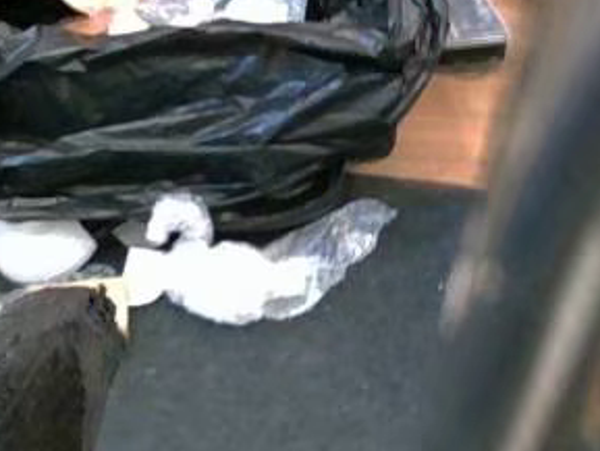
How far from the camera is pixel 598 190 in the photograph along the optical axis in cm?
6.4

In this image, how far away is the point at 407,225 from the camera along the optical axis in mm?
785

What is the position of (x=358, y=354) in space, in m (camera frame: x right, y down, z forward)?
(0.046, 0.104, 0.688)

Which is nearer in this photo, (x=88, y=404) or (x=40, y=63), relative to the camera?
(x=88, y=404)

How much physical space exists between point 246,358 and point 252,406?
0.04 m

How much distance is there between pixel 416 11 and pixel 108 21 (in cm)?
28.8

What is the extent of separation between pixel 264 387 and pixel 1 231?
0.26 m

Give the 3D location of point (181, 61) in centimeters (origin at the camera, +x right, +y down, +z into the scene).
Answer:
(-9.6, -13.2, 68.2)

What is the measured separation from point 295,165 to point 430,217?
0.522ft

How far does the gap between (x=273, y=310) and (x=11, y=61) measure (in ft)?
0.95

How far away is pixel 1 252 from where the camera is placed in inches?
28.39

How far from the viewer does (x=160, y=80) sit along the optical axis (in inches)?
27.12

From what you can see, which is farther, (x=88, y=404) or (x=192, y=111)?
(x=192, y=111)

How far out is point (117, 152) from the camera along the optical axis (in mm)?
687

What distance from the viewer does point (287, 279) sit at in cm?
70.4

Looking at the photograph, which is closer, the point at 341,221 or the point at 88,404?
the point at 88,404

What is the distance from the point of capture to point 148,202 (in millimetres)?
706

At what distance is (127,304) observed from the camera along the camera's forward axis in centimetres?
71.4

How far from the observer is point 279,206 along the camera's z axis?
0.73m

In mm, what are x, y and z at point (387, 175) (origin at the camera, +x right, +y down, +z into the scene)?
(85, -49, 837)

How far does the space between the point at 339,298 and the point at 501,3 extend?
51.7cm
